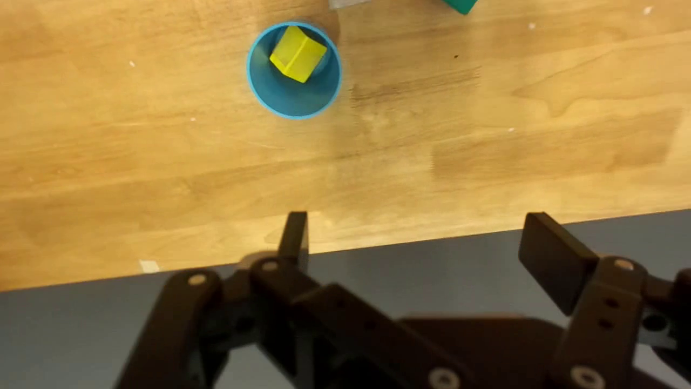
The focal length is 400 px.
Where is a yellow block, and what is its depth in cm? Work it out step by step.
Location: (298, 52)
Endpoints: (283, 74), (309, 36)
Apparent size = sqrt((309 - 283)^2 + (74 - 36)^2) = 46 px
Actual size ≈ 4.1 cm
Depth = focal length * actual size / apparent size = 400 * 4.1 / 46 = 35.7 cm
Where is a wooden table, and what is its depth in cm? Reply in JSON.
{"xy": [400, 194], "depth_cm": 47.9}
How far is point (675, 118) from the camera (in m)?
0.423
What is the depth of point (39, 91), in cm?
41.8
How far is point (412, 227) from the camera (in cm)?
50.5
